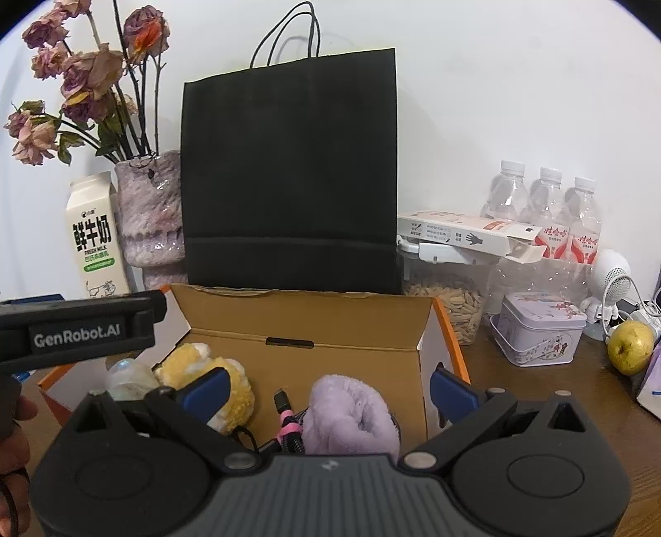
From the spot at pixel (283, 376), how far is the spot at pixel (483, 245) (centimetres)?
Answer:
24.3 centimetres
Work out which of the spot at pixel (483, 245) and the spot at pixel (512, 156) is closer to the camera.
Answer:
The spot at pixel (483, 245)
For the log: distance between the spot at pixel (121, 135) and the spot at pixel (499, 205) (centimetres)?
Answer:
51.2 centimetres
So how far is the spot at pixel (389, 37) from the spot at pixel (346, 165) (centimetres)?
Answer:
23.4 centimetres
the depth at the spot at pixel (283, 376) (centimetres)?
Answer:
31.4 centimetres
